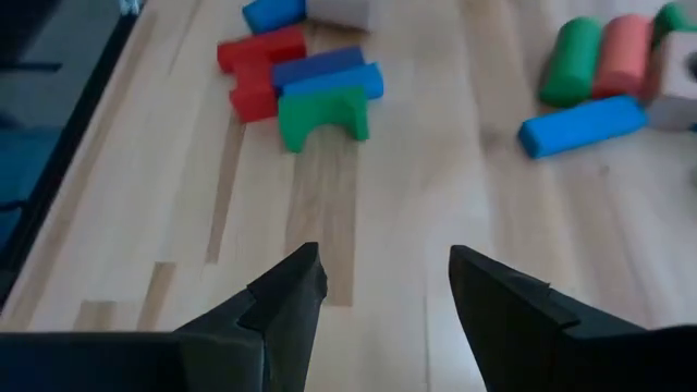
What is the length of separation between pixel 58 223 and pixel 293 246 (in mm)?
182

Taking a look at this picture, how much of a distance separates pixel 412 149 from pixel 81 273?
245mm

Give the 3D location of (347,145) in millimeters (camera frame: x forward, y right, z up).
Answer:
(262, -6, 38)

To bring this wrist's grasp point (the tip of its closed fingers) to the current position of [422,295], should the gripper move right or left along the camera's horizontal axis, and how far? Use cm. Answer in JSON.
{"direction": "right", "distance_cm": 2.8}

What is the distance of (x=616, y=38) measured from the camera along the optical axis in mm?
246

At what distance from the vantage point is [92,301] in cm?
22.7

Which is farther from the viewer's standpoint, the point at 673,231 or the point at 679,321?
the point at 673,231

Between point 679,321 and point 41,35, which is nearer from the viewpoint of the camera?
point 679,321

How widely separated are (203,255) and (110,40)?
269 mm

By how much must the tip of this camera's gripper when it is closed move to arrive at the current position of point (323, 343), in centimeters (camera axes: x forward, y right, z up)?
(9.2, -2.9, -6.6)

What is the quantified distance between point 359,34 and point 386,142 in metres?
0.121

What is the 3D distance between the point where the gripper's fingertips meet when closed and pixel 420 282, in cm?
11.1

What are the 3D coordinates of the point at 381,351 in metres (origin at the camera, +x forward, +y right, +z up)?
(0.197, 0.014, -0.087)

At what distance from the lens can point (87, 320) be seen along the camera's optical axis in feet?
0.727

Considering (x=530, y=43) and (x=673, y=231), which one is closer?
(x=673, y=231)

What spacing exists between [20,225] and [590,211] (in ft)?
1.305

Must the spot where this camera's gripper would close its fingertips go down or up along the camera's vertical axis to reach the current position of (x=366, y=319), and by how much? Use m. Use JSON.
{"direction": "down", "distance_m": 0.053}

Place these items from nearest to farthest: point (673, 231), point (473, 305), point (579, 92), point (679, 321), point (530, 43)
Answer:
point (473, 305) < point (679, 321) < point (673, 231) < point (579, 92) < point (530, 43)

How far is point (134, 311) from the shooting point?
0.725 ft

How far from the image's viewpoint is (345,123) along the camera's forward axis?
26.4 cm

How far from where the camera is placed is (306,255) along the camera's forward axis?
0.311 feet

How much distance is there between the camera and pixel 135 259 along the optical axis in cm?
23.8

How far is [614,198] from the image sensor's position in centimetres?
22.3

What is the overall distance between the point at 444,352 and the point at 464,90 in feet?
0.624

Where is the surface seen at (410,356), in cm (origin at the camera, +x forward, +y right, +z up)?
(19.4, 2.9, -8.9)

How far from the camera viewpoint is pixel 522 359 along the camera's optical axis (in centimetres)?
6.7

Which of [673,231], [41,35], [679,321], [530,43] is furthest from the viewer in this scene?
[41,35]
